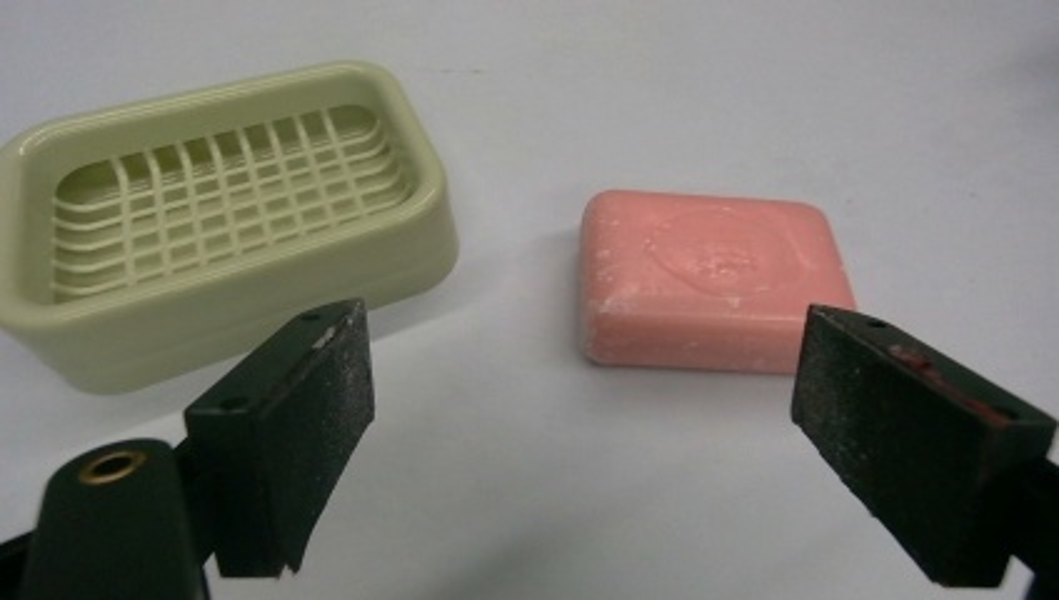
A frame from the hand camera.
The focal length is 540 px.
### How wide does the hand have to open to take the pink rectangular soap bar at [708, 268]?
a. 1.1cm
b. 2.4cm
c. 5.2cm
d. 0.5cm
c

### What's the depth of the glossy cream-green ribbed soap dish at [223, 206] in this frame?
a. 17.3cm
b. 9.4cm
a

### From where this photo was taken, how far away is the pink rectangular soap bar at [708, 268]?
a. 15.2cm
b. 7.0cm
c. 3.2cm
a

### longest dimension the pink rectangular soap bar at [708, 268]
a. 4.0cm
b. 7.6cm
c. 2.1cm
b

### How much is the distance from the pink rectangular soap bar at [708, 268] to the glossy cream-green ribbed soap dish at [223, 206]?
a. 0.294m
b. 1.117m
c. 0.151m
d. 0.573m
c

